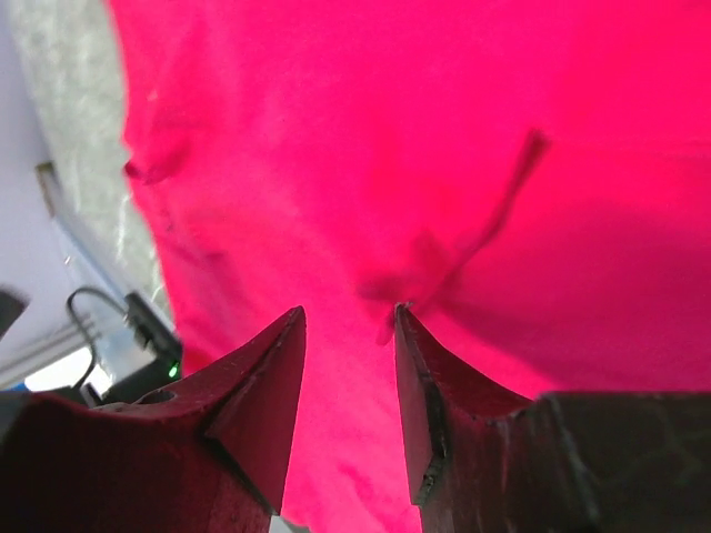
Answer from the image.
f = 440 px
**Using depth, how far is point (249, 419) from point (262, 234)? A rough figure will do.**
They're about 139 millimetres apart.

**Which is nearer to the camera, would you say: point (249, 419) or point (406, 23)?**
Point (249, 419) is closer to the camera.

**I'd like to know the distance between point (583, 273) and point (120, 205). A rough figure will do.**
Approximately 361 millimetres.

**Can you tell me whether point (120, 205) or point (549, 180) is closer to the camera?**
The nearer one is point (549, 180).

**How far away does point (262, 234) sit from the point where this was shot? A rough figure will do.**
Estimated at 210 millimetres.

**Depth check: which is nearer the camera, point (223, 297) or point (583, 273)?**
The closer one is point (583, 273).

